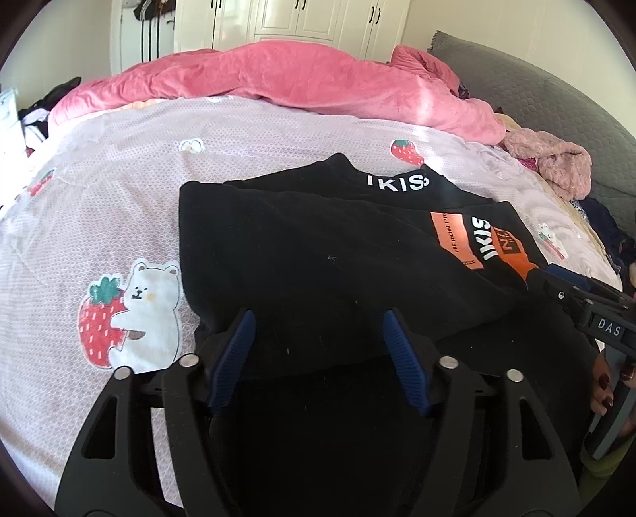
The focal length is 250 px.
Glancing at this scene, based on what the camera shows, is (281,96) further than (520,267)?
Yes

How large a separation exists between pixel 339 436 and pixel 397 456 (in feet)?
0.111

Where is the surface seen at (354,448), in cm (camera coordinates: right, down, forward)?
(1.7, 9.3, 8.9)

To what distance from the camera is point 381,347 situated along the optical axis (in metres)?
0.126

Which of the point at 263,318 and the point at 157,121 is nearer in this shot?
the point at 263,318

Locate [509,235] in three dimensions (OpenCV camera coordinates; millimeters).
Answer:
(225, -21, 222)

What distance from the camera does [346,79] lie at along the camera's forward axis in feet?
1.237

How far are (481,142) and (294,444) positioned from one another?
0.738 meters

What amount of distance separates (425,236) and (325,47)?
1.554 ft

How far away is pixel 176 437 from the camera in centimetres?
3.9

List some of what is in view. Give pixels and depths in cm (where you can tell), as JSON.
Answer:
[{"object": "pale lilac bedsheet", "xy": [99, 191]}, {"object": "fuzzy pink garment", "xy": [557, 167]}, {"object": "strawberry", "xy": [99, 330]}, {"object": "black garment", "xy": [318, 254], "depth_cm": 15.3}]

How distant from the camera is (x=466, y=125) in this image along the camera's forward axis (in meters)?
0.464

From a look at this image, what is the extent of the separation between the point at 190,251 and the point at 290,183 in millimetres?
110

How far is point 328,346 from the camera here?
121mm

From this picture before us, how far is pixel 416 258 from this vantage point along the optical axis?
6.79 inches

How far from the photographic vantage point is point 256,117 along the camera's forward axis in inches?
13.16

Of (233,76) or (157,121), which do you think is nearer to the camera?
(157,121)

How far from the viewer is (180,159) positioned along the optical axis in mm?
233
